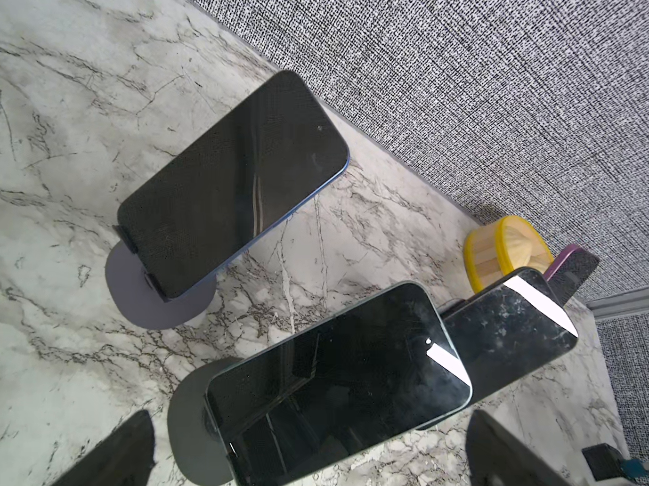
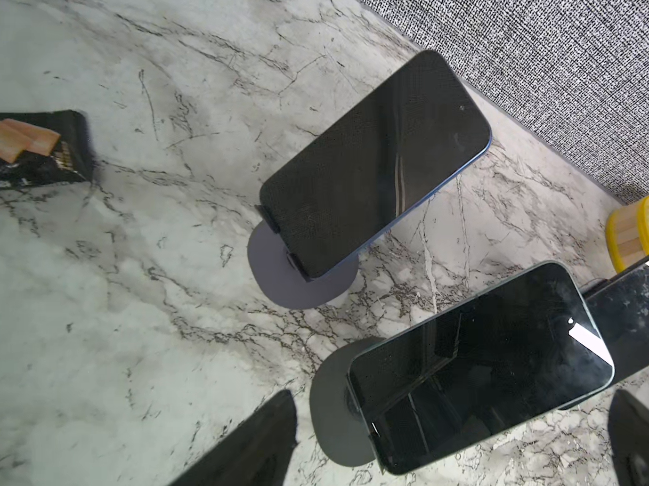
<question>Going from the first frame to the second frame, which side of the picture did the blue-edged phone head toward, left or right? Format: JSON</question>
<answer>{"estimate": "right"}</answer>
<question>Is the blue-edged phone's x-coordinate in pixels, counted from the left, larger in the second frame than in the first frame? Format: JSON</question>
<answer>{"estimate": "yes"}</answer>
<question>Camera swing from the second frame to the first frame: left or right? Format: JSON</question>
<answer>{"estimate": "right"}</answer>
